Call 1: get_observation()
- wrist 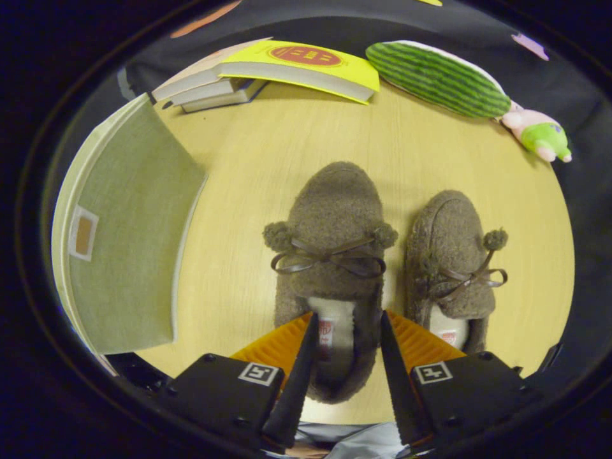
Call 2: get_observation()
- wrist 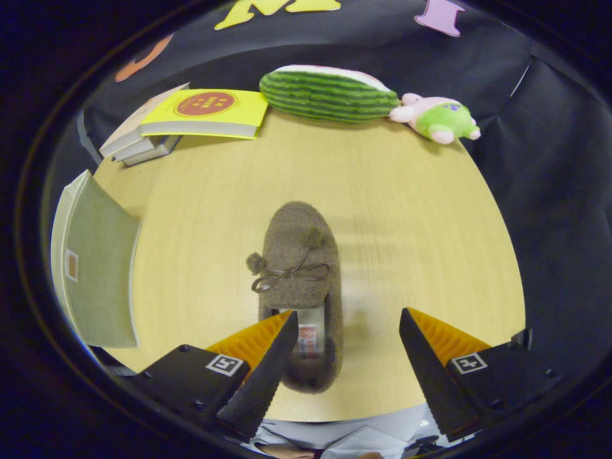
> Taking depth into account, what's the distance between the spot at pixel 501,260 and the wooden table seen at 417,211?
0.220 m
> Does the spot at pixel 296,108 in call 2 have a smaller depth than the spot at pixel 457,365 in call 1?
No
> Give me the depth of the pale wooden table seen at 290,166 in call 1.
0.244 m
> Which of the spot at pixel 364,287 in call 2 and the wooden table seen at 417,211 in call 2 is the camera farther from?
The wooden table seen at 417,211 in call 2
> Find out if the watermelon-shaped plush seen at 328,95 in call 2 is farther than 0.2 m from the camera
Yes
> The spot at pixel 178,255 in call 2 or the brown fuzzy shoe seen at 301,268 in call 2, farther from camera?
The spot at pixel 178,255 in call 2
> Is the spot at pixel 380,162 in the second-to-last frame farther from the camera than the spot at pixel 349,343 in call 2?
Yes
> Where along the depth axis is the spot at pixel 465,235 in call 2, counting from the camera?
0.278 m
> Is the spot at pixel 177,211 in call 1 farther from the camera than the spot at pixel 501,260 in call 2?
No
